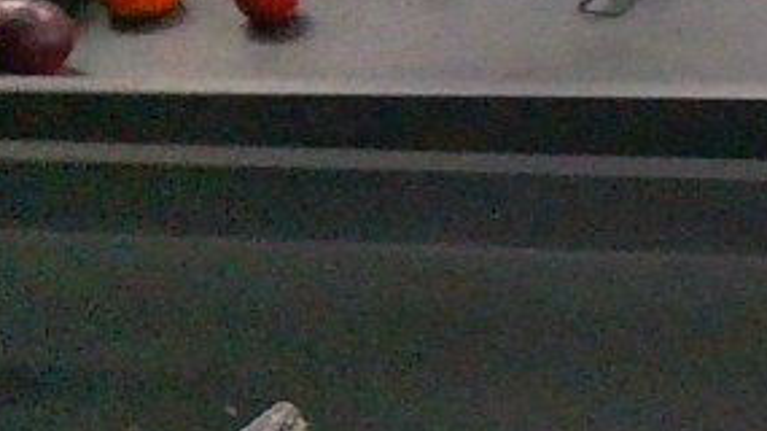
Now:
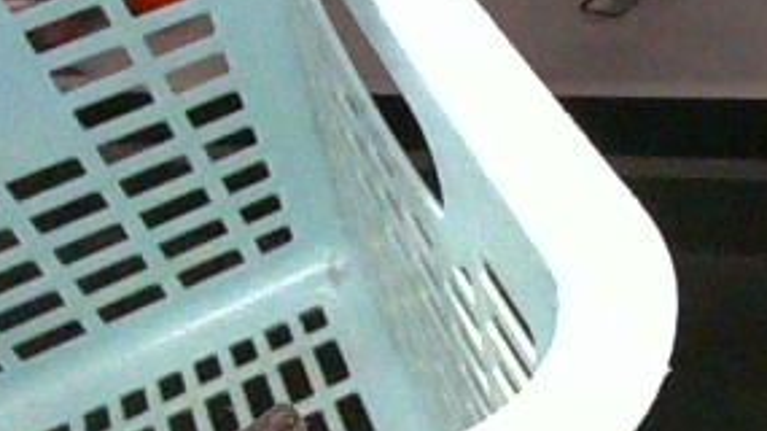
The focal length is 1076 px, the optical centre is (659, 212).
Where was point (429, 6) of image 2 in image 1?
moved
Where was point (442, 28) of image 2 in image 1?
moved
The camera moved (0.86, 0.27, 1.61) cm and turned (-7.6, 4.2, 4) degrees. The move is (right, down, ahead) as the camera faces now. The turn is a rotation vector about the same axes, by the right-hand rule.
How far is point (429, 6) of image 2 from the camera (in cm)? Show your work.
Match in image 1: it moved, so can't triangulate
Estimated depth ≈ 22.5 cm
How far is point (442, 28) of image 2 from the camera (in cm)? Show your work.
Match in image 1: it moved, so can't triangulate
Estimated depth ≈ 21.9 cm
